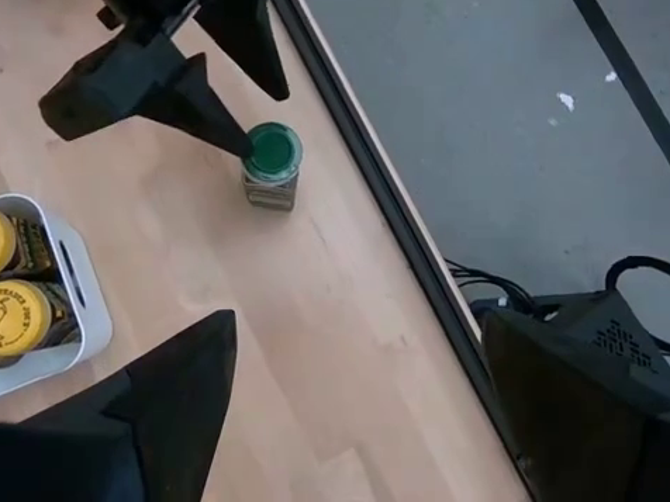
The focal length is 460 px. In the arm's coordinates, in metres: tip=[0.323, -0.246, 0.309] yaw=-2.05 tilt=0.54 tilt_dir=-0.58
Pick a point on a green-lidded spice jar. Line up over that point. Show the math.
Green-lidded spice jar: at (272, 165)
Spot straight below the gripper: (304, 333)
Error right in the picture ≈ -0.028 m
Error up in the picture ≈ 0.117 m
Picture right, in the arm's axes = (cos(yaw), sin(yaw)) = (cos(-2.05), sin(-2.05)) = (-0.461, -0.887)
Picture up, in the arm's axes = (-sin(yaw), cos(yaw)) = (0.887, -0.461)
Move = error right × picture right + error up × picture up = -0.028 × (-0.461, -0.887) + 0.117 × (0.887, -0.461) = (0.117, -0.029) m
Goal = tip + move = (0.323, -0.246) + (0.117, -0.029) = (0.440, -0.275) m
Distance to move = √(0.117² + (-0.029)²) = 0.121 m
Lined up already (within 0.02 m)? 0.121 ≥ 0.02, so no
